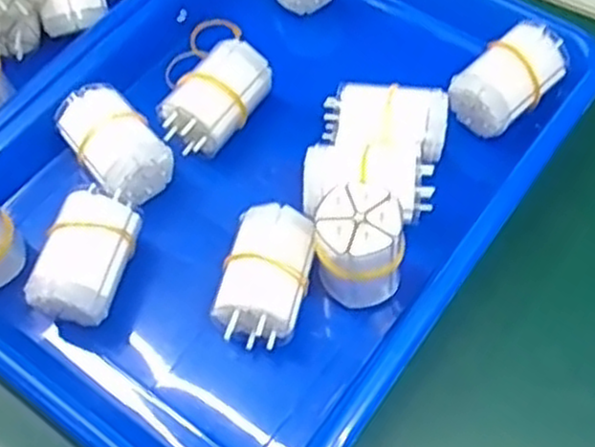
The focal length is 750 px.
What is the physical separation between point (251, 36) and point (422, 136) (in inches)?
5.99

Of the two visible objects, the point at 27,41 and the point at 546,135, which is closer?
the point at 546,135

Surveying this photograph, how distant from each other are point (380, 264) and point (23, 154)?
214 millimetres

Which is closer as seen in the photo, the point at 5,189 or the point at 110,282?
the point at 110,282

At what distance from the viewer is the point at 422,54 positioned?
511 mm

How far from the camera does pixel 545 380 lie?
1.147 ft

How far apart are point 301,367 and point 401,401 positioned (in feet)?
0.17

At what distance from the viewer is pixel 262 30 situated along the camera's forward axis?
48.5 cm

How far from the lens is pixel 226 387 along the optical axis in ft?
1.18

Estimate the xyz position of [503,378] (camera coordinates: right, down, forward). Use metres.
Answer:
(0.097, 0.073, 0.350)

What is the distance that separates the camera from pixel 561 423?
340 mm

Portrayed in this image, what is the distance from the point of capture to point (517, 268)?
1.223ft

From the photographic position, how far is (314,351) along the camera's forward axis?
14.51 inches

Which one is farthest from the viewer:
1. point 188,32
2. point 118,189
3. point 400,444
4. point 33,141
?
point 188,32

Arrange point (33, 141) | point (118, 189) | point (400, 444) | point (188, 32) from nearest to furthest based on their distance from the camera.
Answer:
point (400, 444), point (118, 189), point (33, 141), point (188, 32)

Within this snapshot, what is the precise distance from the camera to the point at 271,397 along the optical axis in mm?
356

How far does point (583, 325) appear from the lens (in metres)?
0.36

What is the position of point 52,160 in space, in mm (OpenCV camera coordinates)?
(-137, -35, 427)

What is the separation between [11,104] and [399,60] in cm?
24.8

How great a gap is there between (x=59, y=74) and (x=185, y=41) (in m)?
0.08

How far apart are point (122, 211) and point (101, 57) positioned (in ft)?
0.36

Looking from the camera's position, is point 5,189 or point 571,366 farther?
point 5,189

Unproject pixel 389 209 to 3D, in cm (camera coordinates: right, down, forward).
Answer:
(4.1, -0.6, 33.1)
